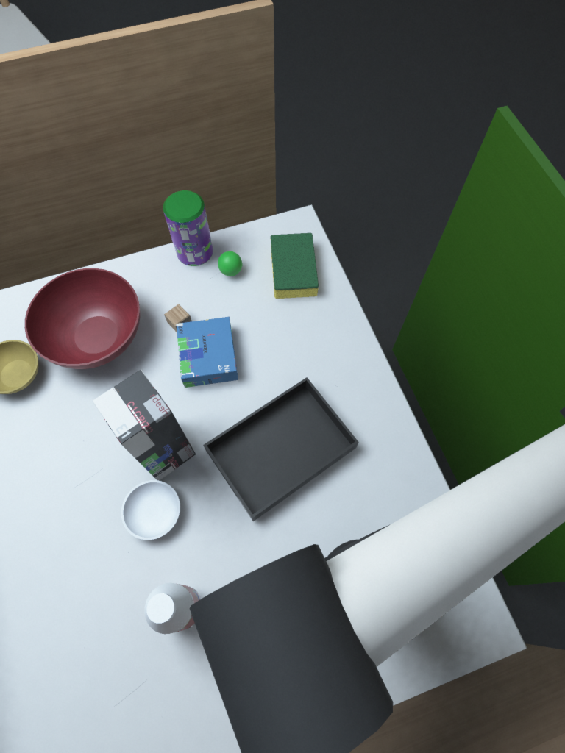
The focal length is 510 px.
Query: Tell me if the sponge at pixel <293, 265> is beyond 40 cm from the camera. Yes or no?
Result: yes
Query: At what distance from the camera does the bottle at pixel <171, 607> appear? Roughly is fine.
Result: 56 cm
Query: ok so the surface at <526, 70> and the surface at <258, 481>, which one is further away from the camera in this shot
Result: the surface at <526, 70>
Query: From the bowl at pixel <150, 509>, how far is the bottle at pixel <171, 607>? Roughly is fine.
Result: 19 cm
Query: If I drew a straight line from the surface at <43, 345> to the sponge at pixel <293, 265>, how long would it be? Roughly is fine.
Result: 43 cm
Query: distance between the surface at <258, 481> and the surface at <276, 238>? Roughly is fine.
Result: 42 cm
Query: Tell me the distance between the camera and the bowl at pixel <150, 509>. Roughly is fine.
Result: 73 cm
